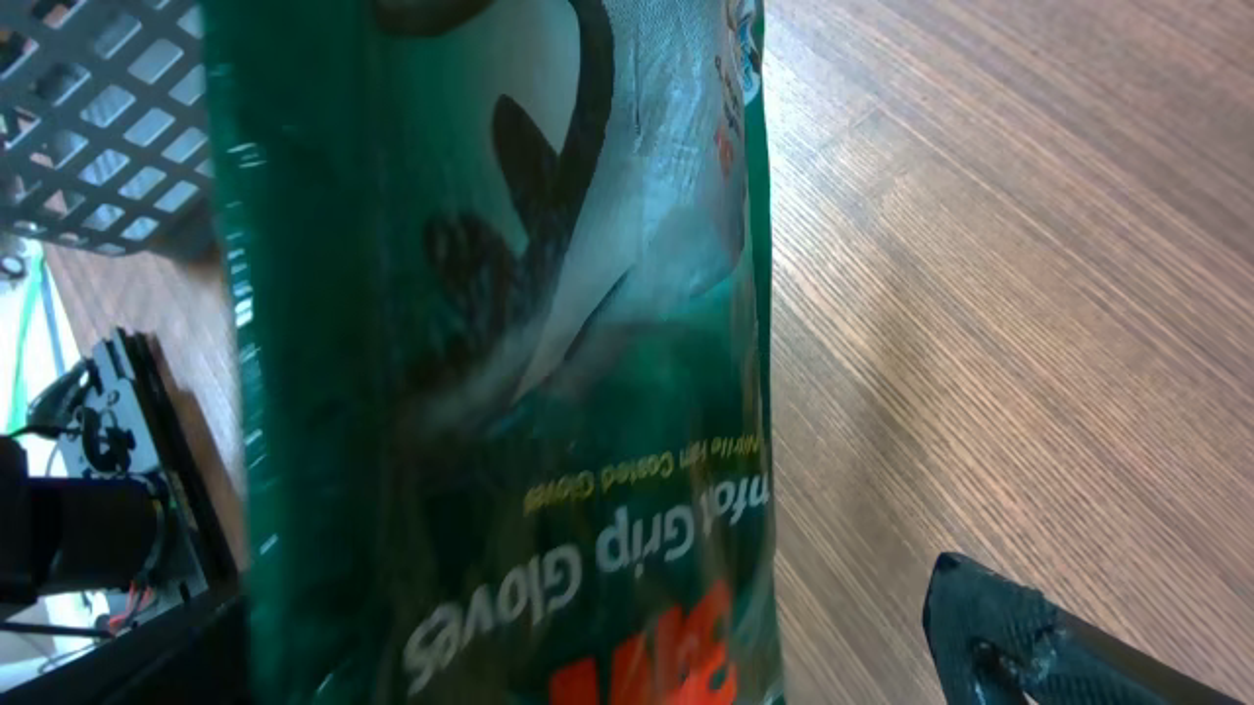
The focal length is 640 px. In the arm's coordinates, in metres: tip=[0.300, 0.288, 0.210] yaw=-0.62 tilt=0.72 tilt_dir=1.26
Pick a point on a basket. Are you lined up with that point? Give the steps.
Basket: pixel (106, 173)
Going straight down, the gripper lands at: (742, 535)
Offset right in the image ≈ -0.343 m
Offset up in the image ≈ 0.197 m
Image right, in the arm's axes = (cos(yaw), sin(yaw)) = (cos(-0.62), sin(-0.62)) = (0.814, -0.581)
Image up, in the arm's axes = (-sin(yaw), cos(yaw)) = (0.581, 0.814)
Move = offset right × image right + offset up × image up = -0.343 × (0.814, -0.581) + 0.197 × (0.581, 0.814) = (-0.165, 0.360) m
New position = tip + move = (0.300, 0.288) + (-0.165, 0.360) = (0.135, 0.648) m
Length of the move = √((-0.165)² + 0.360²) = 0.396 m
Lined up (within 0.02 m)? 0.396 ≥ 0.02, so no
